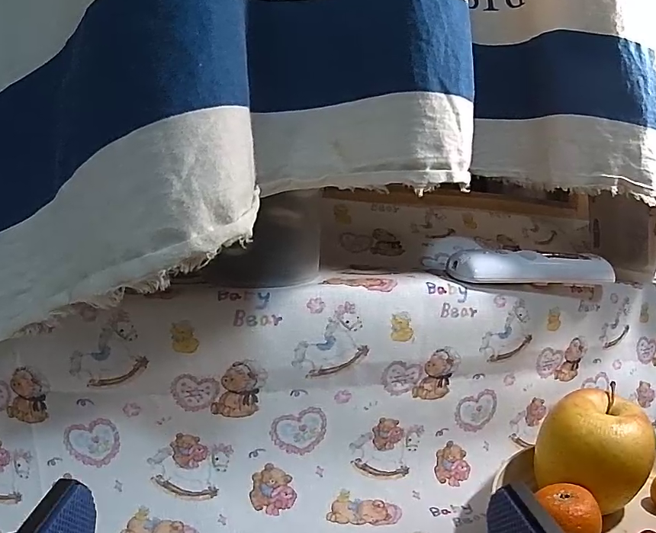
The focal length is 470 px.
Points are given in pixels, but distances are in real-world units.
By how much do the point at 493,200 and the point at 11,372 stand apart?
1.497 feet

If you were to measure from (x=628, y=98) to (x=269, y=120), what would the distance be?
24.4cm

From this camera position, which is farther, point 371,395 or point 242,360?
point 371,395

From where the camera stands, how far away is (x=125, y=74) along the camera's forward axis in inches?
5.80

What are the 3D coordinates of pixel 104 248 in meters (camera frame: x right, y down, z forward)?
(-0.079, -0.008, 0.154)

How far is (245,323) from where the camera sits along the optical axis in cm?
26.5

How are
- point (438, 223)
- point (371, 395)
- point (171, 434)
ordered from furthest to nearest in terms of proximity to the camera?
point (438, 223) > point (371, 395) > point (171, 434)

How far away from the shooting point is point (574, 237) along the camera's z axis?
46.6 centimetres

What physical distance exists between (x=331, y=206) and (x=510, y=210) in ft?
0.657

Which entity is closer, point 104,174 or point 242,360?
point 104,174

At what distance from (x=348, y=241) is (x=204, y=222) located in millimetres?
243

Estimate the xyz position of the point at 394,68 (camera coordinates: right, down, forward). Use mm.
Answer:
(34, -100, 218)

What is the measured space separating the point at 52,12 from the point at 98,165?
3.61 inches

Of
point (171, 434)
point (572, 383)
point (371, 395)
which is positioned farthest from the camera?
point (572, 383)

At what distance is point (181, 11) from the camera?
0.484 ft

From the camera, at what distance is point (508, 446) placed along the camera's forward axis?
327 millimetres

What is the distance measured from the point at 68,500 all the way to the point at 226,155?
0.122 m

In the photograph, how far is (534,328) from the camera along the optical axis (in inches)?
12.71

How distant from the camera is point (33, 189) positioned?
169mm

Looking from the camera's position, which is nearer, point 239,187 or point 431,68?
point 239,187

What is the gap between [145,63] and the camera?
0.147 metres

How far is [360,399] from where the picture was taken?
29.3cm

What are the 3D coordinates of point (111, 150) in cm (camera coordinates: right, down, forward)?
(-7.4, -4.3, 15.0)
